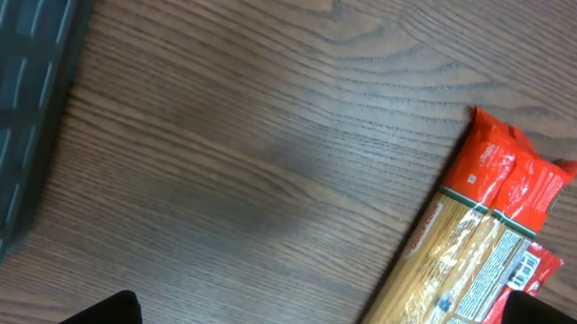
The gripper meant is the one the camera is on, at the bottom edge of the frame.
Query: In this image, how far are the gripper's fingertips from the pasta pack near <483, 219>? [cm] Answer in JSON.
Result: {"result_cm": 19.7}
